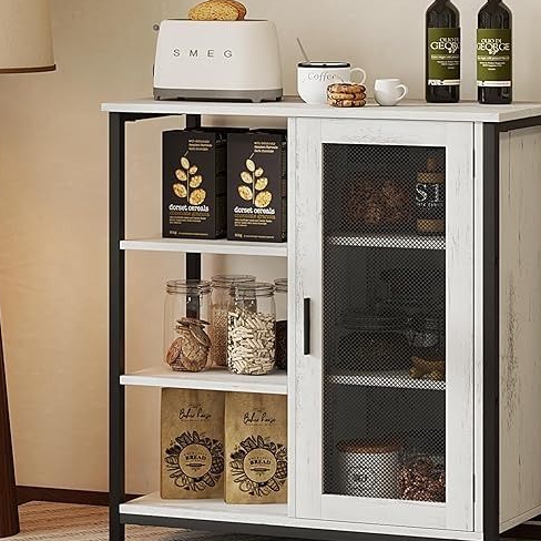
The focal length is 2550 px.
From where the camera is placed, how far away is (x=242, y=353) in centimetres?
567

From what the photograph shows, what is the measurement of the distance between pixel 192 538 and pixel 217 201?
843 millimetres

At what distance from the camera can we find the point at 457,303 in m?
5.32

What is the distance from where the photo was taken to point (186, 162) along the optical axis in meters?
5.71

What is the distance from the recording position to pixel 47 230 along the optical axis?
6516 mm

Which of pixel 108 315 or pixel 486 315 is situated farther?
pixel 108 315

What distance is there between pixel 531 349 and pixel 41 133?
1516 mm

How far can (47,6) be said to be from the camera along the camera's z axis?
19.6 feet

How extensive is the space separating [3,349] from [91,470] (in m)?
0.40

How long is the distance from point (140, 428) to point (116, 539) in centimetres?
68

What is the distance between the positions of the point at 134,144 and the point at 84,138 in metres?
0.15

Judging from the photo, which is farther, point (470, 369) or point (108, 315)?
point (108, 315)

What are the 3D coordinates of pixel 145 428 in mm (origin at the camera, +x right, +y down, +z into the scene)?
(-316, 400, 6460)

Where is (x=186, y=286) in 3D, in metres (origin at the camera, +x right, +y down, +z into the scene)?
(-0.19, 0.04, 5.80)

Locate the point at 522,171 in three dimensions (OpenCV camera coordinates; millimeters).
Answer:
(547, -215, 5525)

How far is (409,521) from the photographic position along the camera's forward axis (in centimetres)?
544

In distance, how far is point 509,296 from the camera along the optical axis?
5.46m

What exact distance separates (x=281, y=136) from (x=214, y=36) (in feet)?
0.95

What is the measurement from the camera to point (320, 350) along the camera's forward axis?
5488 millimetres

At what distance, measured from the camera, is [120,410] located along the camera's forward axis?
19.0 feet
